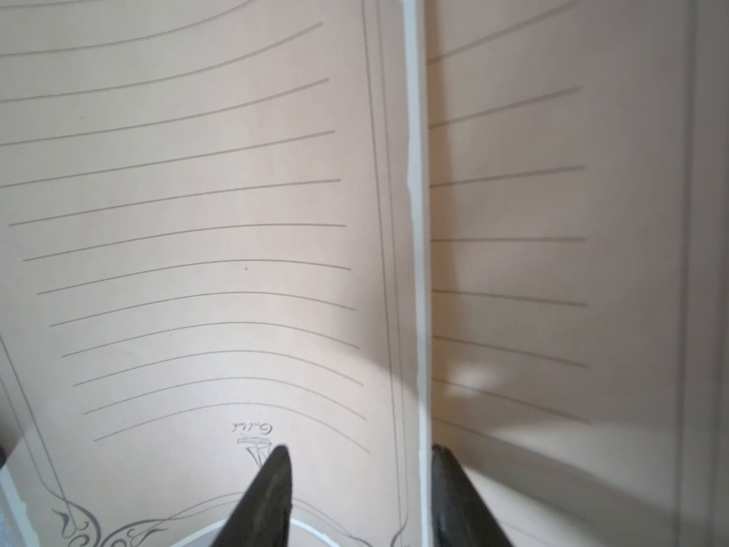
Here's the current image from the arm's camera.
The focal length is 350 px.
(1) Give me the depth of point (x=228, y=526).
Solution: 6.9 cm or so.
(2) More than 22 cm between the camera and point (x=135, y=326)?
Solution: no
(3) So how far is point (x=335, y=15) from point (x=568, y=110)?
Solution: 5.4 cm
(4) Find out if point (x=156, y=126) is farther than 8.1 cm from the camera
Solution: yes
